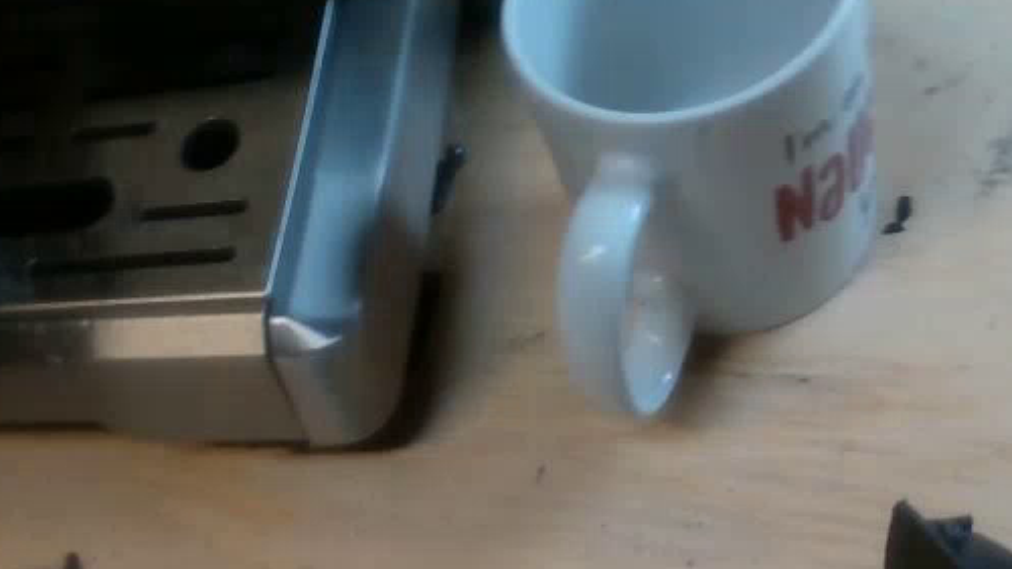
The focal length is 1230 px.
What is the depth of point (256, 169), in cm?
34.0
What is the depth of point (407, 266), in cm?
34.6
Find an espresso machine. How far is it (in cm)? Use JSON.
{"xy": [124, 118], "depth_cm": 36.8}
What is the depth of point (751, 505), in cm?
31.3
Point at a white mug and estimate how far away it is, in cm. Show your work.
Position in the image: (687, 17)
Opposite edges: (551, 149), (870, 139)
Size in pixels = sqrt((870 - 551)**2 + (149 - 139)**2) = 319 px
Physical size ~ 7.8 cm
Depth = focal length * physical size / size in pixels = 1230 * 7.8 / 319 = 30.1 cm
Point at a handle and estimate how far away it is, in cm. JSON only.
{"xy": [624, 306], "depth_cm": 26.7}
